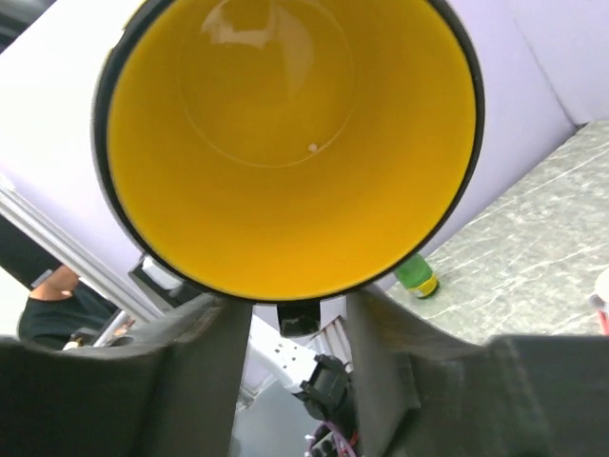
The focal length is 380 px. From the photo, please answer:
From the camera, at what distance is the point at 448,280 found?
77.3 cm

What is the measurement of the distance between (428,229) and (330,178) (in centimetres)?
4.2

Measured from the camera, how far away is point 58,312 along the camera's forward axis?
143.2 cm

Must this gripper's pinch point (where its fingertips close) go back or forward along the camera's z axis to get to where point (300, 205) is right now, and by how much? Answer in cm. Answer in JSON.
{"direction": "back", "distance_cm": 2.1}

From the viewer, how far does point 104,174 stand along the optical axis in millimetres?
78

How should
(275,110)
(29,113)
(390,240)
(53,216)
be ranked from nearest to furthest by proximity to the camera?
(390,240)
(275,110)
(29,113)
(53,216)

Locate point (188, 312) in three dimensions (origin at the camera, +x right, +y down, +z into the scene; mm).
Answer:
(-31, 22, 94)

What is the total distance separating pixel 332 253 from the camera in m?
0.115

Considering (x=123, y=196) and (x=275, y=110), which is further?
(x=275, y=110)

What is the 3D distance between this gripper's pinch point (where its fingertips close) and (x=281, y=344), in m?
0.473

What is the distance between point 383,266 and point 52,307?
67.24 inches

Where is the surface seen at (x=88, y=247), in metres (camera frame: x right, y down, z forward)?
(-0.484, 0.044, 0.803)

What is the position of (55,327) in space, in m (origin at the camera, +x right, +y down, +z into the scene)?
(-0.964, 0.378, 1.393)

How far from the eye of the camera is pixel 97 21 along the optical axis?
0.702 metres

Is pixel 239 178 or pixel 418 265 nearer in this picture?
pixel 239 178

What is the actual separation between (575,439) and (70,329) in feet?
5.587

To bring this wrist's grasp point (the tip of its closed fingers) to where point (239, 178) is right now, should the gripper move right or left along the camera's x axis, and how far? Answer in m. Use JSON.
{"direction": "left", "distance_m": 0.020}

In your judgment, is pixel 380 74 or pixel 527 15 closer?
pixel 380 74

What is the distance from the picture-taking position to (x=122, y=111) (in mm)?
79

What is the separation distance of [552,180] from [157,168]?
880 mm

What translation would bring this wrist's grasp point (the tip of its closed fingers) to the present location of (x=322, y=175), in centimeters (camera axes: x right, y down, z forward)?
(0.9, -3.6, -1.7)

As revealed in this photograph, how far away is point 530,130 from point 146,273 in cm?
87.4

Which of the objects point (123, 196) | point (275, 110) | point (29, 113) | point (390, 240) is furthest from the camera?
point (29, 113)

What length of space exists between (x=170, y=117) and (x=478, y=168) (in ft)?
2.906

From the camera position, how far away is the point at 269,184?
0.132 m

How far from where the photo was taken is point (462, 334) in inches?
25.43

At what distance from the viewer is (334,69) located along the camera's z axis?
0.412ft
